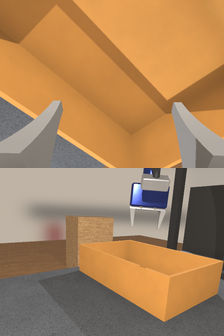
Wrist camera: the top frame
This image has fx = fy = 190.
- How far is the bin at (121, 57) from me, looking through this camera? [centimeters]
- 25.0 centimeters.
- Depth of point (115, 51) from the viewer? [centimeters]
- 24.6 centimeters.
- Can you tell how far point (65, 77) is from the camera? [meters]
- 0.267 meters.
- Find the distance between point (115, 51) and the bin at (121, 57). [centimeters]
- 1.1 centimeters.
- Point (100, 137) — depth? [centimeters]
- 25.9 centimeters.
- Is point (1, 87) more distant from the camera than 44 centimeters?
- No.
